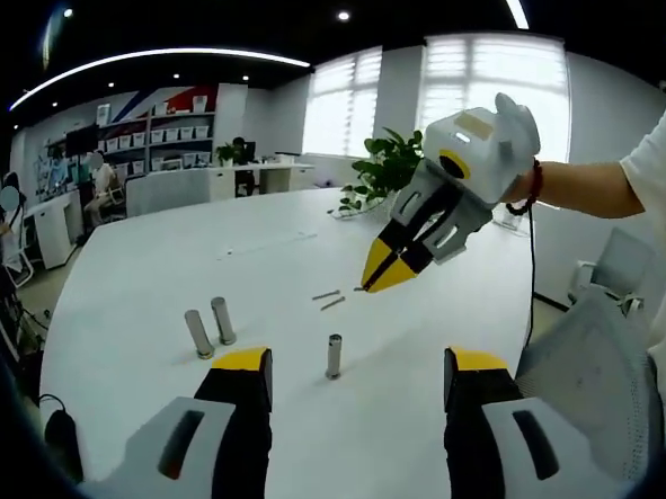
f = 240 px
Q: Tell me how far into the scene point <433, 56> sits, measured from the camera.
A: It's 1.98 m away.
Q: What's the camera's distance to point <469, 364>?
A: The camera is 0.08 m from point <469, 364>.
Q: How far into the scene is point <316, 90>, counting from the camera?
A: It's 3.71 m away.
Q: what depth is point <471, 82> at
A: That's 1.76 m.
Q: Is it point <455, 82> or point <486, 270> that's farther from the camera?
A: That would be point <455, 82>.
